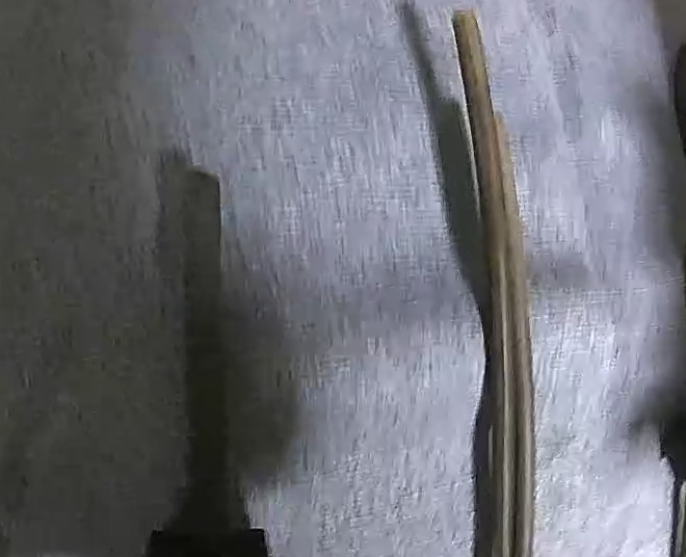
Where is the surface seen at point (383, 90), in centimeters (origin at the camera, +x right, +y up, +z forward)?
(0.9, 3.8, 12.7)

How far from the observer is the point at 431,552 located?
0.429 feet

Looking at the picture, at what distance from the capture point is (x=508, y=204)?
13.4cm

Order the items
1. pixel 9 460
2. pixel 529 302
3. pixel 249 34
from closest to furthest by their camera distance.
pixel 9 460 → pixel 249 34 → pixel 529 302

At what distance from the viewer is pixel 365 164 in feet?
0.409

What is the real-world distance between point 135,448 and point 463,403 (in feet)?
0.225

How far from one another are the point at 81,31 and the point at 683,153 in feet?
0.535

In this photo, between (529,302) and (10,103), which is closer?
(10,103)

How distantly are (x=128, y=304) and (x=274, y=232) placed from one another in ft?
0.097

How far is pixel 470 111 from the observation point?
0.133 m

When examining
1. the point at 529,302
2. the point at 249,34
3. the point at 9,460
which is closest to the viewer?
the point at 9,460

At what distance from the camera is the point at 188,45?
0.111 meters

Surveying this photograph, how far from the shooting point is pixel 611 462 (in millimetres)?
155

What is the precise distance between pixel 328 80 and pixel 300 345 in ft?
0.170

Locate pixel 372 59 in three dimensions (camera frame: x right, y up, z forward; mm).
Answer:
(8, 45, 126)

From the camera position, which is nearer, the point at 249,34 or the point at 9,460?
the point at 9,460

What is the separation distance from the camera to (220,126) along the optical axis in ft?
0.370

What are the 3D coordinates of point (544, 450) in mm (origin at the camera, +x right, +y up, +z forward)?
(49, -39, 144)

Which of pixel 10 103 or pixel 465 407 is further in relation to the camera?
pixel 465 407

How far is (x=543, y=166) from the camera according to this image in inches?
5.69

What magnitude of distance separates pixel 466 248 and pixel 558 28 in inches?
2.69

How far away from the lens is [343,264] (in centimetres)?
12.2
